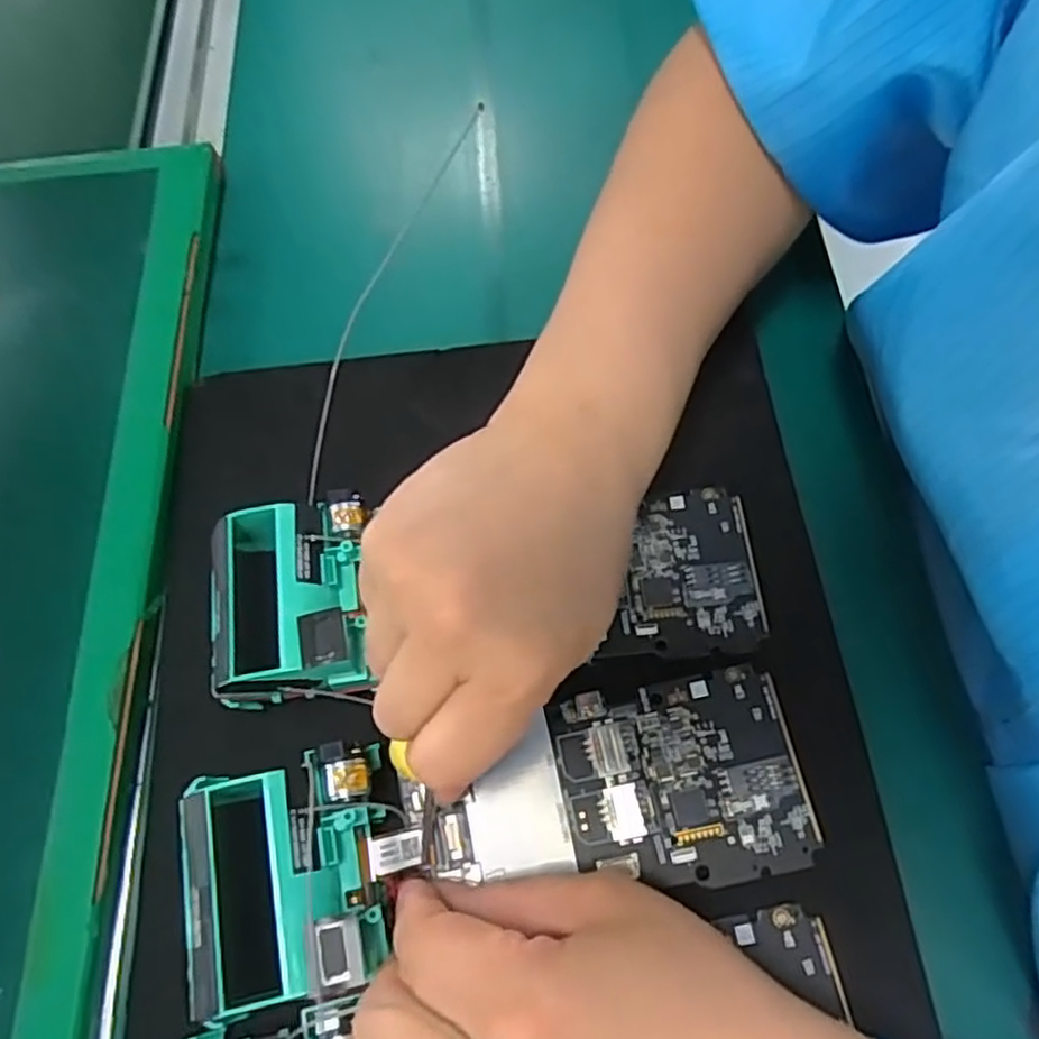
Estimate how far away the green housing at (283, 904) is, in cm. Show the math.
Edges: (225, 776), (225, 1038)
Real size ≈ 7.8 cm
Apparent size = 1038 − 776 = 262 px
Focal length ≈ 770 px
Depth = focal length × real size ÷ apparent size = 770 × 7.8 ÷ 262 = 22.9 cm
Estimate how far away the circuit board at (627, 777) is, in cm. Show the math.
Edges: (432, 844), (803, 775)
Real size ≈ 12.5 cm
Apparent size = √((803 − 432)² + (844 − 775)²) = 377 px
Depth = focal length × real size ÷ apparent size = 770 × 12.5 ÷ 377 = 25.5 cm
